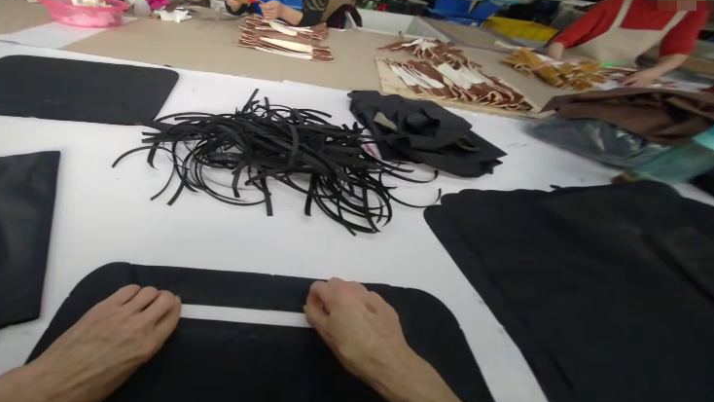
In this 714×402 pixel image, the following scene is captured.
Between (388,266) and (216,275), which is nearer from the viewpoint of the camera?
(216,275)

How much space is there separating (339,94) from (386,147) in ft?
0.91

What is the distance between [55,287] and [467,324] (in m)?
0.47

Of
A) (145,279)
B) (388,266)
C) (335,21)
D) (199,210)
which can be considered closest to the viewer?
(145,279)

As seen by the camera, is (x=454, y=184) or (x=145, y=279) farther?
(x=454, y=184)

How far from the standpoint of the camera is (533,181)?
77.5cm

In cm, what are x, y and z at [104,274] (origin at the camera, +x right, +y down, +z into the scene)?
(-28.2, 11.7, 30.4)

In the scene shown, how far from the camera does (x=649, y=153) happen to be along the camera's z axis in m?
0.85

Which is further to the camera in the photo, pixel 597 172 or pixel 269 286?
pixel 597 172

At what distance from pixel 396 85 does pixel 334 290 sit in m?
0.87

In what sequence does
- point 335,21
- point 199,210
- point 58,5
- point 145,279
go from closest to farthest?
point 145,279 → point 199,210 → point 58,5 → point 335,21

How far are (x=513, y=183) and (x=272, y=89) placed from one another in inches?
23.49

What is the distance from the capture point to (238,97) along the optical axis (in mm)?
631

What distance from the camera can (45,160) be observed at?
0.35 m

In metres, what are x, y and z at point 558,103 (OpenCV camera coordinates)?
(0.515, -0.357, 0.952)

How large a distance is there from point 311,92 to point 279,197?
46.2 centimetres

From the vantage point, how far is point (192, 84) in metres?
0.61

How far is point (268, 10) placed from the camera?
3.050ft

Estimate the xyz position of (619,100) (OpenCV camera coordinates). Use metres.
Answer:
(0.575, -0.319, 0.856)

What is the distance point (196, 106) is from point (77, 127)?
0.789 ft

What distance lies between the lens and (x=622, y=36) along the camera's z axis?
1.69 m

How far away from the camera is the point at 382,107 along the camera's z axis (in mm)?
761

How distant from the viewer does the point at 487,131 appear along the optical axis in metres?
0.90
